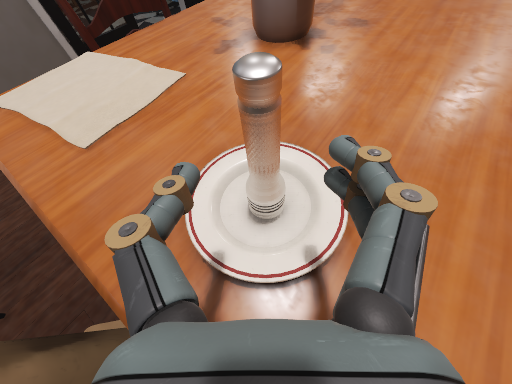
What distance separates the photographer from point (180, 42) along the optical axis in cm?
56.7

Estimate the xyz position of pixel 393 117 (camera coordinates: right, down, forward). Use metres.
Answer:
(0.223, -0.121, 0.331)

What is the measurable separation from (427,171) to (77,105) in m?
0.632

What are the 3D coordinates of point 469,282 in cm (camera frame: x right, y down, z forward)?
(20.4, 8.7, 19.5)

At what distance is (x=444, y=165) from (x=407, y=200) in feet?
0.955

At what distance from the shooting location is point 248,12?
65.8cm

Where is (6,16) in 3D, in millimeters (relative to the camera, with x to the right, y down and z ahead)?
(-2006, -1411, 1643)

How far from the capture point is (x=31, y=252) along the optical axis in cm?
108.7

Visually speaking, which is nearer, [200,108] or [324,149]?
[324,149]

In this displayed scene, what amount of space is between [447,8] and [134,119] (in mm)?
845

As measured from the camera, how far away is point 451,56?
0.418 m

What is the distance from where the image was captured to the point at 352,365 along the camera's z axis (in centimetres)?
3.2

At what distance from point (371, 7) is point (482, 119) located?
0.516 metres

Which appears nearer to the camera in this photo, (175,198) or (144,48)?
(175,198)

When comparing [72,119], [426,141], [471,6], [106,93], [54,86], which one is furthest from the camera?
[471,6]

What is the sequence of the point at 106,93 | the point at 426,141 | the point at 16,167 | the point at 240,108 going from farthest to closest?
1. the point at 106,93
2. the point at 16,167
3. the point at 426,141
4. the point at 240,108

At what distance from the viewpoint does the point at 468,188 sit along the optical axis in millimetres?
250

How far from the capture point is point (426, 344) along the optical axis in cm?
3.7

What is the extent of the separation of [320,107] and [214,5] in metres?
0.681

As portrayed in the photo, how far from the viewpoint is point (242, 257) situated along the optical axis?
0.208 meters

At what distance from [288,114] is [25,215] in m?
1.702

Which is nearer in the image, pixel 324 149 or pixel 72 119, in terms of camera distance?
pixel 324 149

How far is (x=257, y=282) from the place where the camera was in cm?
19.1
